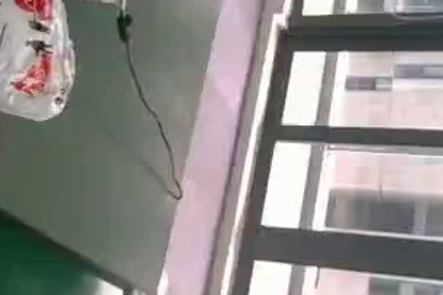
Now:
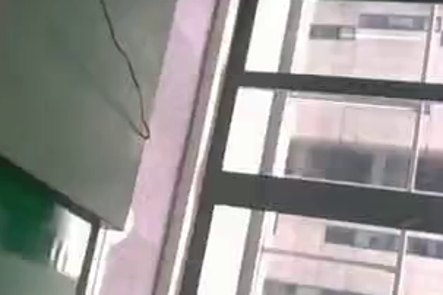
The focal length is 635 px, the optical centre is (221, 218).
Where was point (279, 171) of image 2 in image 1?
[319, 224]
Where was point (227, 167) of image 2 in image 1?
[265, 222]
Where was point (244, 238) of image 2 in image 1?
[286, 294]
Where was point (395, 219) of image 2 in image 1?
out of view
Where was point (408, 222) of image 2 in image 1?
out of view
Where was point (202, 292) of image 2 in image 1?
out of view
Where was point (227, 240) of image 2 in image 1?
out of view
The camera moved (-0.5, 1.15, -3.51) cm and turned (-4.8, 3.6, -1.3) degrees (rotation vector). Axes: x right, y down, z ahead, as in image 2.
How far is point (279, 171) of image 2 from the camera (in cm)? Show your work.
Same point in image 1: (319, 224)
Lens distortion: small
Without the rotation = (319, 224) rotated by (4.8, -3.6, 1.3) degrees = (279, 173)
Disparity in y = 173 - 171 = 2 px, too small to triangulate
Estimated depth ≈ 338.5 cm
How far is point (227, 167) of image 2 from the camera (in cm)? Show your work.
Same point in image 1: (265, 222)
Lens distortion: small
Without the rotation = (265, 222) rotated by (4.8, -3.6, 1.3) degrees = (226, 169)
Disparity in y = 169 - 167 = 2 px, too small to triangulate
Estimated depth ≈ 343.3 cm
